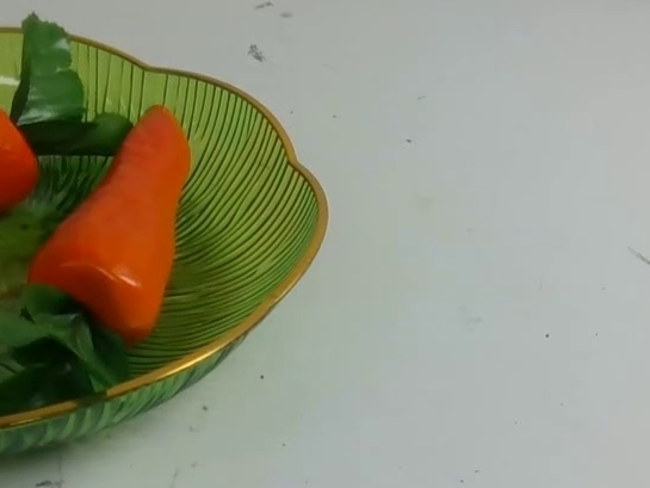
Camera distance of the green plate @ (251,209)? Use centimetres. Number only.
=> 40.7
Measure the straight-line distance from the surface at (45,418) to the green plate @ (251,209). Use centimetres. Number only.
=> 14.4
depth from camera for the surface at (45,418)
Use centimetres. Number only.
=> 28.2
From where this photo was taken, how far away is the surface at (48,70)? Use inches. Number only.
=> 17.1
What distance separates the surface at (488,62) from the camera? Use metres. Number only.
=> 0.606
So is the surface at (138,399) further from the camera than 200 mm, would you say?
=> yes
